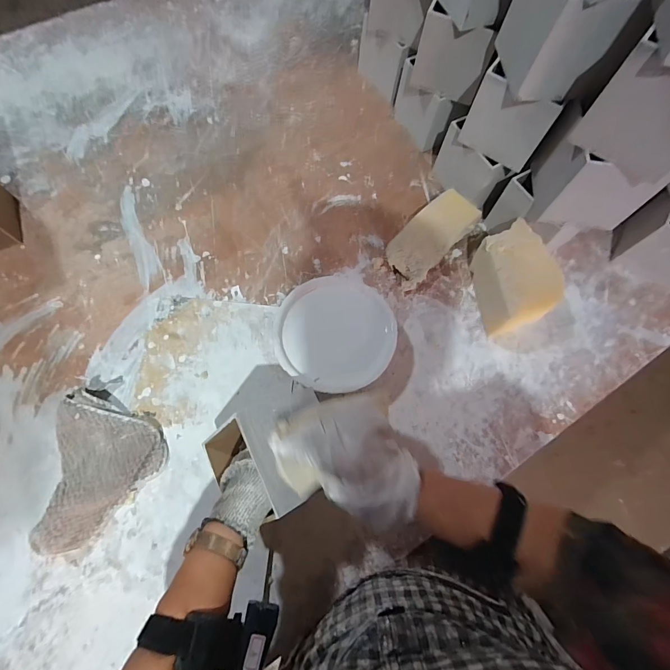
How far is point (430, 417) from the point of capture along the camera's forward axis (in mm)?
526

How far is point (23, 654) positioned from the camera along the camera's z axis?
1.353ft

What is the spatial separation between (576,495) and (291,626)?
0.664 metres

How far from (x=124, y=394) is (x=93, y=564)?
0.214 m

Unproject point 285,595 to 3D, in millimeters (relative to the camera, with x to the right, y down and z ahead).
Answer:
(-62, 324, 442)

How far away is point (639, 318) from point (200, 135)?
850 mm

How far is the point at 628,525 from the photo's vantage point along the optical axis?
2.453 feet

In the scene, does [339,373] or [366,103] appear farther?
[366,103]

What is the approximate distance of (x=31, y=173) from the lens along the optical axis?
64.1cm

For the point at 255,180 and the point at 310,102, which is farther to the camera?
the point at 310,102

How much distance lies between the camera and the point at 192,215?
24.61 inches

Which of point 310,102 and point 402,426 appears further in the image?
point 310,102

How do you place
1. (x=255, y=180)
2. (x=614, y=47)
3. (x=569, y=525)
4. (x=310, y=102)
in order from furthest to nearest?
(x=310, y=102) → (x=255, y=180) → (x=614, y=47) → (x=569, y=525)

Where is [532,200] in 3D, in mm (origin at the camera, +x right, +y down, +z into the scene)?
(298, -203, 535)

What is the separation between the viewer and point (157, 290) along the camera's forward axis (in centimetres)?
57.7

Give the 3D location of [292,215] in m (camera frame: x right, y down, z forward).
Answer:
(-0.075, -0.213, 0.631)

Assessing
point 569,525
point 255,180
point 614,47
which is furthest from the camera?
point 255,180

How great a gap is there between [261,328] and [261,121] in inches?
17.13

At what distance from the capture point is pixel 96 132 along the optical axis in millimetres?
674

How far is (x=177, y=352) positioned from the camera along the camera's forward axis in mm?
541

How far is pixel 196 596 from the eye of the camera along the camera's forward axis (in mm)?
290

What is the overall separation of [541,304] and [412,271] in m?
0.197

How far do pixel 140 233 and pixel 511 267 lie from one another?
1.992 ft
